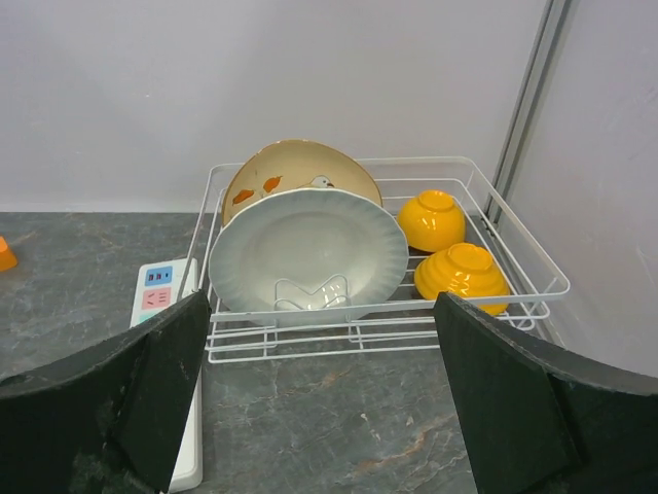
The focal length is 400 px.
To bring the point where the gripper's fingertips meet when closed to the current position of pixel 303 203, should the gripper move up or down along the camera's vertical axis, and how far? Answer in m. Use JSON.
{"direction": "up", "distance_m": 0.062}

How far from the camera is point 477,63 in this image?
0.59 meters

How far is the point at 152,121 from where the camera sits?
63.7 cm

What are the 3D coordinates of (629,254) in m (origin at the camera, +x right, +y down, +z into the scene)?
(0.327, 0.007, 0.430)

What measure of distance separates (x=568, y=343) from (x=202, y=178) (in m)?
0.61

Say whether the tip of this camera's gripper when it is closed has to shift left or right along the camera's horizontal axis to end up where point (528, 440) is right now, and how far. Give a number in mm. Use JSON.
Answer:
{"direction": "right", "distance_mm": 43}

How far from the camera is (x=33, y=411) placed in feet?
0.21

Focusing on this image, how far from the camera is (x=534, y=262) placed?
58.8 cm

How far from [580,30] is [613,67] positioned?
9.2 cm

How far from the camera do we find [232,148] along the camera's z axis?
2.189ft

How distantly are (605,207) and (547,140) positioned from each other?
0.525 feet

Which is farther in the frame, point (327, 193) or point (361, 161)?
point (361, 161)

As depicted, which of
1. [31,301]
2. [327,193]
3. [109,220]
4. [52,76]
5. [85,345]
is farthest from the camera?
[109,220]

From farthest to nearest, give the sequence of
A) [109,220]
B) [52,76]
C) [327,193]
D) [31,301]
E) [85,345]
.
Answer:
[109,220], [52,76], [31,301], [85,345], [327,193]

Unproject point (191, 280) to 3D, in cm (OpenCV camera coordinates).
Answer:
(-18.2, 4.4, 54.0)

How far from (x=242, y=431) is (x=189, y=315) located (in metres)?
0.32

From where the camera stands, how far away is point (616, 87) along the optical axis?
45.2cm

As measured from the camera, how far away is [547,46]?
1.846 ft

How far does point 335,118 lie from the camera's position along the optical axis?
25.19 inches

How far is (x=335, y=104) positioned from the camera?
0.63 m

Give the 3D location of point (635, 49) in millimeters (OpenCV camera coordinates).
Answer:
(330, -211, 426)

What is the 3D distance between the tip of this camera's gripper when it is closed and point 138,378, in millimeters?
69

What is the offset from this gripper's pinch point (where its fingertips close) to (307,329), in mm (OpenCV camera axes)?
(-22, 80, 349)

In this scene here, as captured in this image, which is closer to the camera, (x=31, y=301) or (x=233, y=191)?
(x=233, y=191)

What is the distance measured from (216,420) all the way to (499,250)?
1.561 ft

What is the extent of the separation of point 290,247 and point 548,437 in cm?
36.4

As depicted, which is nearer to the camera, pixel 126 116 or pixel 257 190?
pixel 257 190
